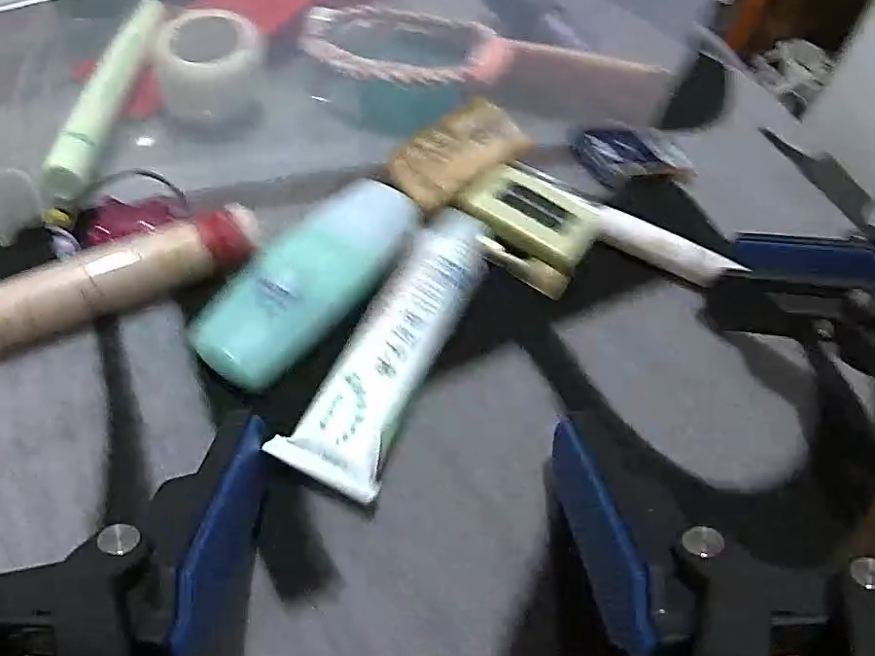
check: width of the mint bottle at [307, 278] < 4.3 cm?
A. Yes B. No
A
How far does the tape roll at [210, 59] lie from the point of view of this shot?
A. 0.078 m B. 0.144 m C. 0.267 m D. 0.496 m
B
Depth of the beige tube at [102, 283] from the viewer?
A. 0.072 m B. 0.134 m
B
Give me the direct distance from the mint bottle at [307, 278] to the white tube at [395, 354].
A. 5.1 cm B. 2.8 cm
B
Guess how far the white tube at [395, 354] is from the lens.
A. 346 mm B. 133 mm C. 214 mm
B
